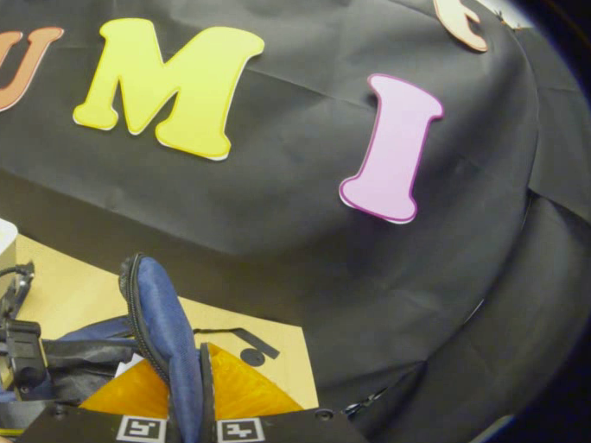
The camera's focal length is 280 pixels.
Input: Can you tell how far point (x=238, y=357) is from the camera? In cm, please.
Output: approx. 50.8 centimetres
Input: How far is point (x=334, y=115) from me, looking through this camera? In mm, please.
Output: approx. 477 millimetres
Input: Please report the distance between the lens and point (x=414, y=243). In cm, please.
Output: approx. 57.4 centimetres
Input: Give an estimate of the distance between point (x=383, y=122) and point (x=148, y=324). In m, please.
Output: approx. 0.504 metres
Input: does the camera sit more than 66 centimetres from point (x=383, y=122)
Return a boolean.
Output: false
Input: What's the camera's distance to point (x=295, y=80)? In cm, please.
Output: approx. 45.7 centimetres
